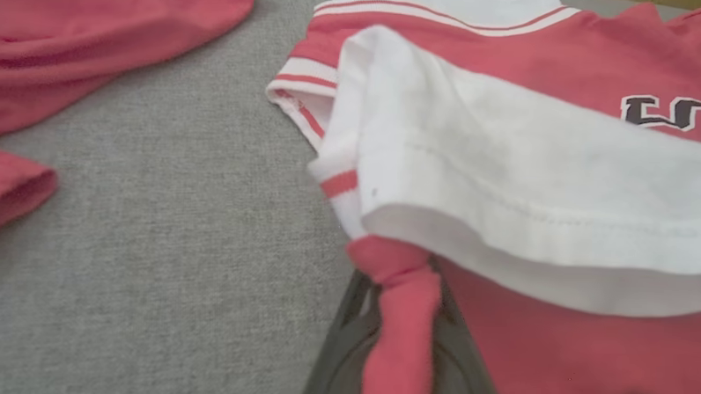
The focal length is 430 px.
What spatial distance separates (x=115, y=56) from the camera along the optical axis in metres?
0.173

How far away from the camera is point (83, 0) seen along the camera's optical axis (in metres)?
0.187

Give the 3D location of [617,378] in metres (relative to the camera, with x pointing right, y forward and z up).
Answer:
(0.072, 0.105, -0.049)

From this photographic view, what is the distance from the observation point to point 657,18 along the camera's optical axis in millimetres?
221

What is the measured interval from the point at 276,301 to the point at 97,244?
0.180 feet

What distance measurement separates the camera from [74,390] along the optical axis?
0.105 metres

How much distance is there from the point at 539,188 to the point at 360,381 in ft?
0.219

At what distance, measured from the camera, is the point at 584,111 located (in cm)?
11.7

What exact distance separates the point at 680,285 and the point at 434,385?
7.7 centimetres

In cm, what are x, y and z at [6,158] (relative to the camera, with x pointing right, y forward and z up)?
(-10.2, 13.7, 1.1)

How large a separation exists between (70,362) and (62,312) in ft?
0.047

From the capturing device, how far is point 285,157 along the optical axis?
0.159 metres

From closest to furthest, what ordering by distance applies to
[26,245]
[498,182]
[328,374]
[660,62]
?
[328,374]
[498,182]
[26,245]
[660,62]

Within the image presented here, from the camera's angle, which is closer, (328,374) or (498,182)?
(328,374)

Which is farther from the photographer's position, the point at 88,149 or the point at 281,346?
the point at 88,149

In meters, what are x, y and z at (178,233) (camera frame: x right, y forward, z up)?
(-0.052, 0.135, -0.011)

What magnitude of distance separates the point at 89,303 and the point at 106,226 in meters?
0.025

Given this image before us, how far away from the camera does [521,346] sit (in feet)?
0.356

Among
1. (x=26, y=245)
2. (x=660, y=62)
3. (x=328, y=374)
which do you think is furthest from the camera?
(x=660, y=62)

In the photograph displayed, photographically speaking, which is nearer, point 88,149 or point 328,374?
point 328,374

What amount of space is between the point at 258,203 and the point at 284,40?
0.341 feet

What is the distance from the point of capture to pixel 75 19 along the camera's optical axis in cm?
18.3

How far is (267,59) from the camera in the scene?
0.657 ft
